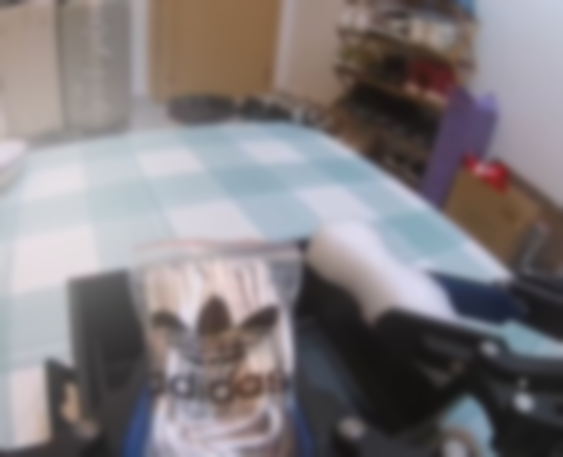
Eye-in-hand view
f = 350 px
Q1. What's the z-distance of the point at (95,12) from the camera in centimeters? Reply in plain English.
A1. I'd estimate 124.1 centimetres.

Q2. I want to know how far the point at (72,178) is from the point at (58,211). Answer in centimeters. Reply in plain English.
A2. About 7.2 centimetres, straight-line.

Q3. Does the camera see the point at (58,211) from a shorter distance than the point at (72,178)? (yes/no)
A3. yes

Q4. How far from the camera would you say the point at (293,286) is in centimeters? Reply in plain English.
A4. That's 14.0 centimetres.

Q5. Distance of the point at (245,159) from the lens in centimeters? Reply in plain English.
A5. Estimated at 46.4 centimetres.

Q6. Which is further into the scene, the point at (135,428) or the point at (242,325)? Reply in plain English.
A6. The point at (242,325) is the more distant one.

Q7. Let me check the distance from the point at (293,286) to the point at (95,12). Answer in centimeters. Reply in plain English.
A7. Roughly 172.3 centimetres in a straight line.

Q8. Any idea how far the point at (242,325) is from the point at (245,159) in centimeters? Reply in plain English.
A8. About 37.2 centimetres apart.

